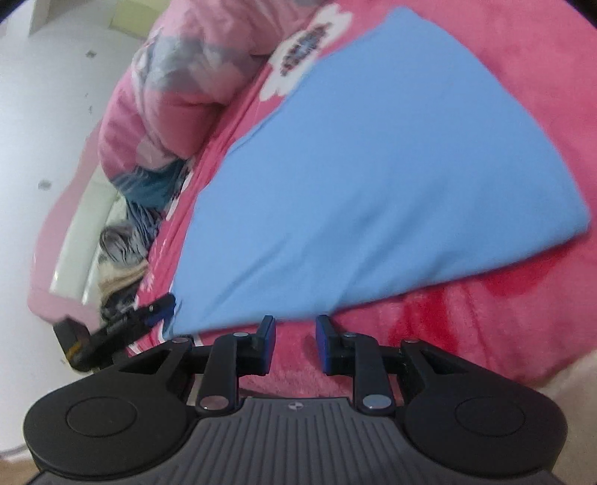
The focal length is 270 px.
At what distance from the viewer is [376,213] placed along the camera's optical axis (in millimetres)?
158

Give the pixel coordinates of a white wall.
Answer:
(45,112)

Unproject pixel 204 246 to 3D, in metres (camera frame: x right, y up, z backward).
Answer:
(-0.134, 0.012, -0.393)

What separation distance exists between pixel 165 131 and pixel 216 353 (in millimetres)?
682

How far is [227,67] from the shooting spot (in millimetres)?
489

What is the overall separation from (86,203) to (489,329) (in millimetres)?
1574

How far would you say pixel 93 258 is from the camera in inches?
42.37

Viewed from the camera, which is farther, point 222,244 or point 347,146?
point 222,244

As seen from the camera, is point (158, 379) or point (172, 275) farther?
point (172, 275)

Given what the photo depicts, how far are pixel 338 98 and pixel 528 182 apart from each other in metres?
0.198

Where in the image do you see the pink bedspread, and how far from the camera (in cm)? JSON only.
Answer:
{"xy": [466, 317], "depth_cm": 10.8}

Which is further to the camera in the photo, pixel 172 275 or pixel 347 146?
pixel 172 275

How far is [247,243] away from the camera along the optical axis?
0.281 meters

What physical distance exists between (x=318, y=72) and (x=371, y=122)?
16.4 centimetres

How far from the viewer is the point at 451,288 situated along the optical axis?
0.383ft

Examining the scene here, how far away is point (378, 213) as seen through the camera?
15.7cm

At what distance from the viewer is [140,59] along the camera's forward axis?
0.487 m

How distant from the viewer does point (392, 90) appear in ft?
0.575

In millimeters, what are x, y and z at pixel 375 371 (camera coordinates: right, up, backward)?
(22, -32, -71)
